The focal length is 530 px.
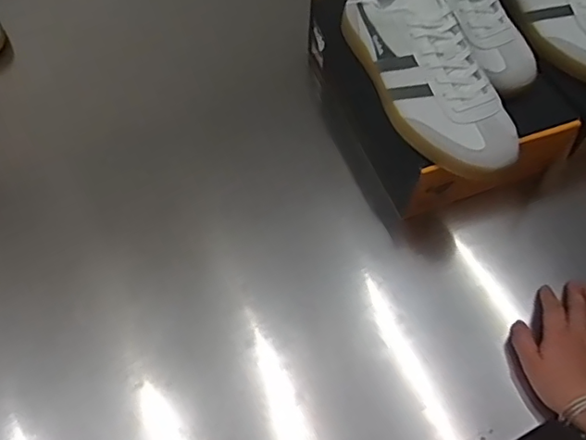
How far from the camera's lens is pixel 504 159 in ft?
1.768

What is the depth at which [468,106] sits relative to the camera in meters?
0.538

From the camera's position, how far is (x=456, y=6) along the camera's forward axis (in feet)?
1.925

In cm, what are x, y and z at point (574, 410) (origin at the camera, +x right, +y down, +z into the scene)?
(26.6, 17.6, 54.3)

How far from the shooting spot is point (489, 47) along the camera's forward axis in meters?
0.593

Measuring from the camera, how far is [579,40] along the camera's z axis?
629 millimetres

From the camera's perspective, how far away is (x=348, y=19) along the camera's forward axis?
625 millimetres

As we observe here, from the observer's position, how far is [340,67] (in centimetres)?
70.5

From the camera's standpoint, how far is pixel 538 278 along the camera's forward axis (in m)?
1.738

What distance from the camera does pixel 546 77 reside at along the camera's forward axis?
649 millimetres
